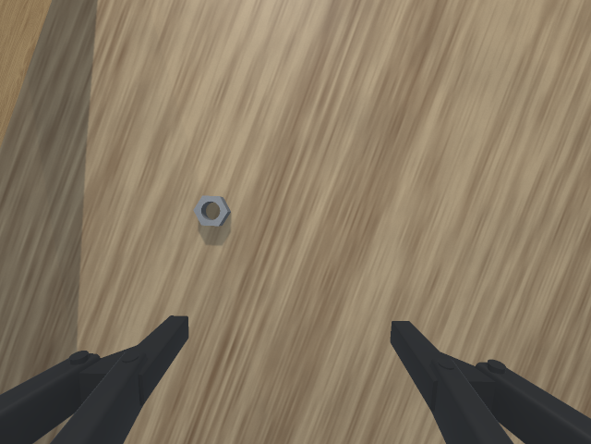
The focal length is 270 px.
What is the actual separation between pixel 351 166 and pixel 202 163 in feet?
0.333

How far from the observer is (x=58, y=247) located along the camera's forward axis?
0.610 feet

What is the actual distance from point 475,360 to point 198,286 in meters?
0.201

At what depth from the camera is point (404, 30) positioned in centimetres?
18.7

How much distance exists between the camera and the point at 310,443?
0.632ft

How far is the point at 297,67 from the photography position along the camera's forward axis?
0.611 feet

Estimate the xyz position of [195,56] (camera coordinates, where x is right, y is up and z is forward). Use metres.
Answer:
(-0.067, 0.111, 0.185)

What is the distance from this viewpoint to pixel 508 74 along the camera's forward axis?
0.189 meters

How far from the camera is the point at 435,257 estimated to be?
7.53 inches

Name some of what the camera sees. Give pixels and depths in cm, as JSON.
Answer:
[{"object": "nut", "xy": [202, 210], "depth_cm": 18.0}]

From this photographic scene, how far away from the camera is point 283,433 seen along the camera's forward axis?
19.2cm

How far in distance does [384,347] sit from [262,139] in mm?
167

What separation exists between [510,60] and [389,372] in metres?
0.232

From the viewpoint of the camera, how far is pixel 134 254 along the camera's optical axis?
187 millimetres

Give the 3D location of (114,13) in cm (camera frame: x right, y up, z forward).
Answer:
(-12.0, 13.9, 18.3)
